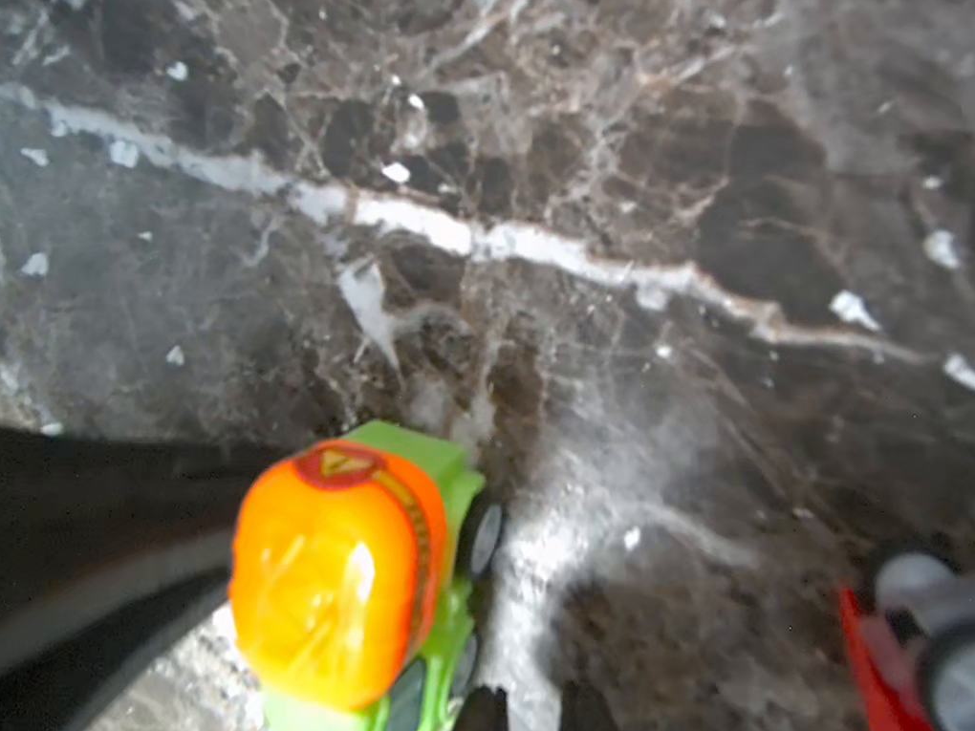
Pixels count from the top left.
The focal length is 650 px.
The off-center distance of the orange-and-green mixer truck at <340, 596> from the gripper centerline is 0.023 m to the left.
